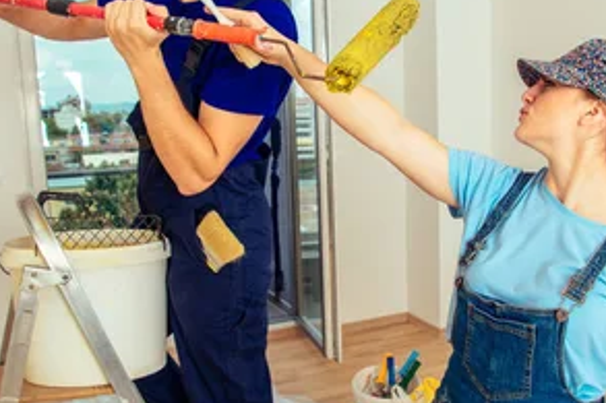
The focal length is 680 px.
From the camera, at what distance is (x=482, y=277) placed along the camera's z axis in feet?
3.40

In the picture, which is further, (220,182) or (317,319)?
(317,319)

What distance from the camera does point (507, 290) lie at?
1000mm

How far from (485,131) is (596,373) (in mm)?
2692

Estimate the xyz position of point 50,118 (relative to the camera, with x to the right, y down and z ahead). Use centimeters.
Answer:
(-115, -38, 325)

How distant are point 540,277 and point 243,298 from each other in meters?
0.62

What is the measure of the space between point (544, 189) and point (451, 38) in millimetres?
2481

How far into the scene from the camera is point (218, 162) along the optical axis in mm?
1237

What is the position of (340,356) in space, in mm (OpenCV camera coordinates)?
(184, 749, 3266)

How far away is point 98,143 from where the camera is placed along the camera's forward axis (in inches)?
131

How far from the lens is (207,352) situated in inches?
54.0

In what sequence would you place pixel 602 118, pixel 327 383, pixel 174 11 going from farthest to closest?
pixel 327 383, pixel 174 11, pixel 602 118

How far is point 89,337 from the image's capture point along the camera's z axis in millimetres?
1171

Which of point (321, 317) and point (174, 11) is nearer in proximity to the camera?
point (174, 11)

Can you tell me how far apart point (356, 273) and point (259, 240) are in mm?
2361

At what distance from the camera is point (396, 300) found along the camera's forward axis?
3.83 m

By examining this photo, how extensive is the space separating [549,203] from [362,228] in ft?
8.77

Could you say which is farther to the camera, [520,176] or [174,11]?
[174,11]

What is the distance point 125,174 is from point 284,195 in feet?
2.82

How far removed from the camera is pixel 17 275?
1213 mm

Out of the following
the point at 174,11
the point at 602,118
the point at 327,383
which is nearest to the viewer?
the point at 602,118

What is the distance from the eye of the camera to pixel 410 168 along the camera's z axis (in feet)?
3.76

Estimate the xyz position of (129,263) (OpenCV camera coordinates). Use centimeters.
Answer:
(-31, 11, 124)
